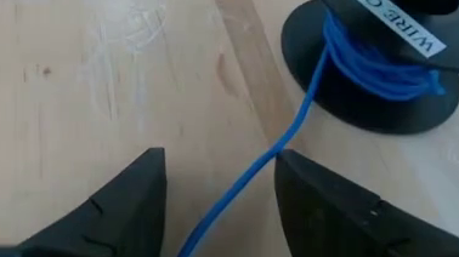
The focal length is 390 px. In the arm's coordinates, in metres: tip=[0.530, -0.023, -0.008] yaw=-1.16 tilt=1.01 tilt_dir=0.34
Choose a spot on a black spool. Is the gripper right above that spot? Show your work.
Black spool: at (406, 27)
Going straight down, the gripper lands at: (222, 169)
Gap right in the picture ≈ 0.043 m
Gap up in the picture ≈ 0.025 m
Picture right, in the arm's axes = (cos(yaw), sin(yaw)) = (cos(-1.16), sin(-1.16)) = (0.399, -0.917)
Picture up, in the arm's axes = (-sin(yaw), cos(yaw)) = (0.917, 0.399)
Move = gap right × picture right + gap up × picture up = 0.043 × (0.399, -0.917) + 0.025 × (0.917, 0.399) = (0.040, -0.029) m
Goal = tip + move = (0.530, -0.023) + (0.040, -0.029) = (0.570, -0.052) m
Distance to move = √(0.040² + (-0.029)²) = 0.049 m
Lined up (within 0.02 m)? 0.049 ≥ 0.02, so no
